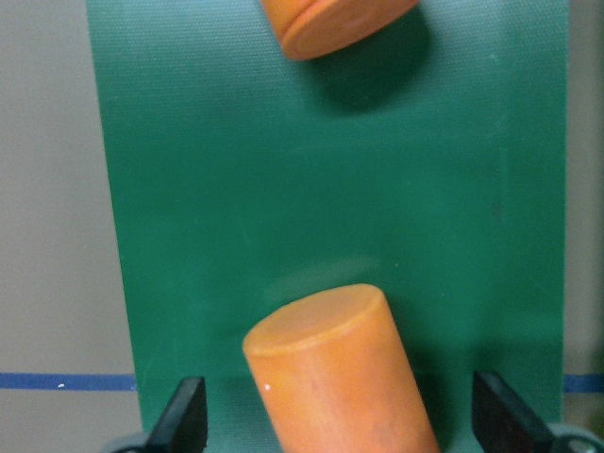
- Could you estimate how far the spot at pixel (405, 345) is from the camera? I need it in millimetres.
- Roughly 150 millimeters
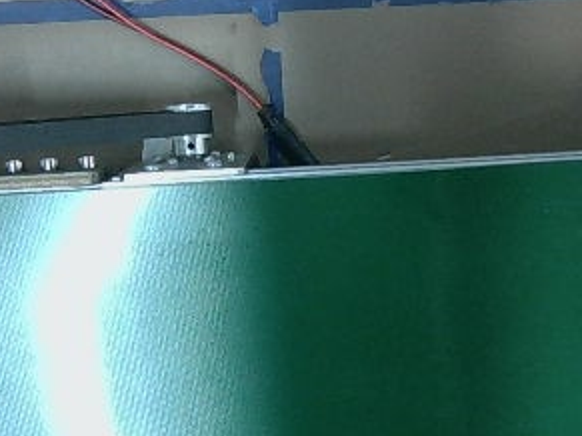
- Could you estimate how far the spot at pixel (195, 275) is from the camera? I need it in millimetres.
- Roughly 374 millimeters
